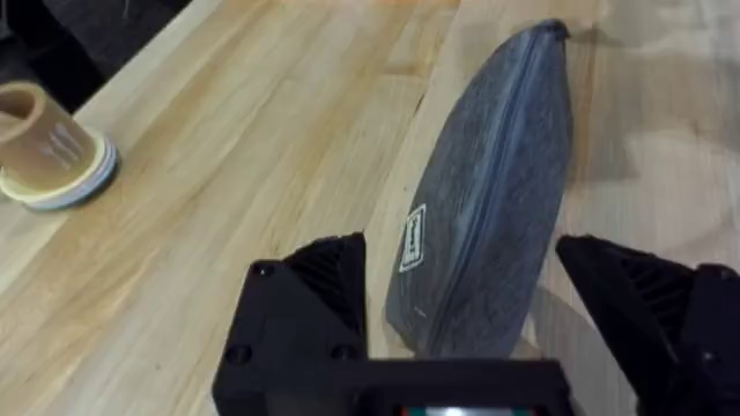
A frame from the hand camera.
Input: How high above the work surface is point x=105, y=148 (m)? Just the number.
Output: 0.019
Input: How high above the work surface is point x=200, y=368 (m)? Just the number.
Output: 0.000
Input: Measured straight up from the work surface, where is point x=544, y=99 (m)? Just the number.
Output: 0.076
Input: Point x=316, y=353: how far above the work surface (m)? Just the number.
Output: 0.163
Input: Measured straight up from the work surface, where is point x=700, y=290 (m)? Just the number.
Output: 0.149
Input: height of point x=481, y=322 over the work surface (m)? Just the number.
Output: 0.046
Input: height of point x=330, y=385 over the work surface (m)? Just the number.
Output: 0.168
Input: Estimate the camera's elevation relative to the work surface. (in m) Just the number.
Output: 0.248
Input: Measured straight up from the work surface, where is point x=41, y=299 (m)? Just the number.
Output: 0.000
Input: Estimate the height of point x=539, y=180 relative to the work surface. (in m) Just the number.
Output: 0.059
